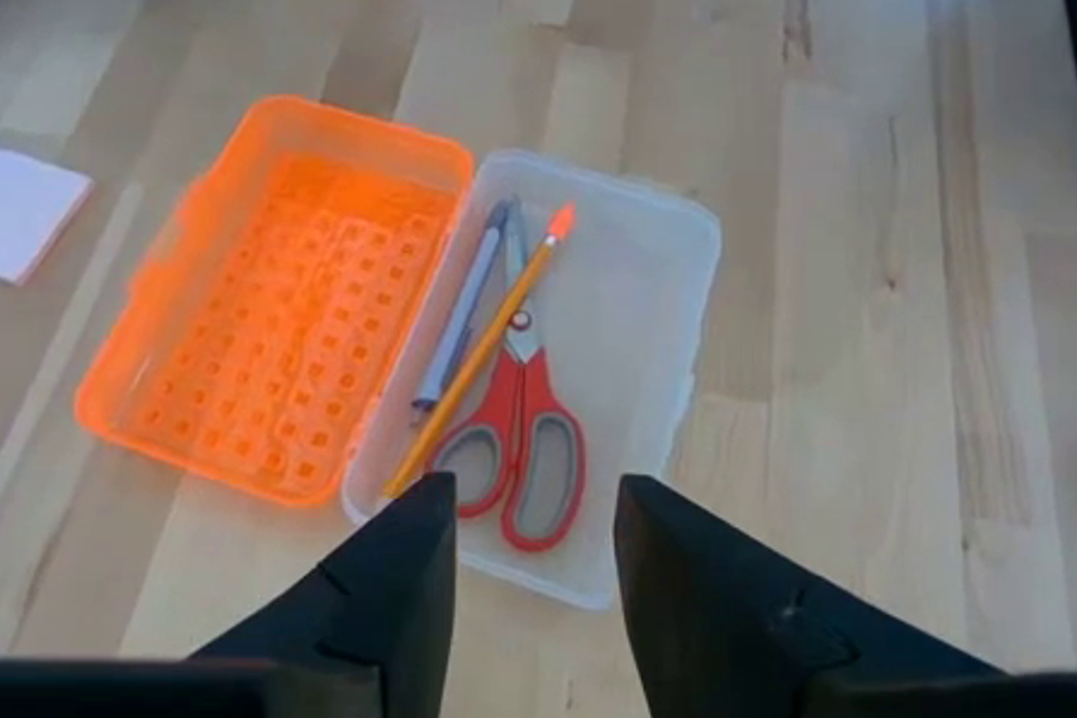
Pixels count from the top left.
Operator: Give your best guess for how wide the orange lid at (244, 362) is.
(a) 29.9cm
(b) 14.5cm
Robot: b
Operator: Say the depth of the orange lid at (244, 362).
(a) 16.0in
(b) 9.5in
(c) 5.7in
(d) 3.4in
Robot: a
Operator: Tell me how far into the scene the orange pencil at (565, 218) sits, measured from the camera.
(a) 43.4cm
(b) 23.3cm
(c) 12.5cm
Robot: a
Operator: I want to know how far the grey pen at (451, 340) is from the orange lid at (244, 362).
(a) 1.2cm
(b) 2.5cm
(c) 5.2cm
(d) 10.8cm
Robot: d
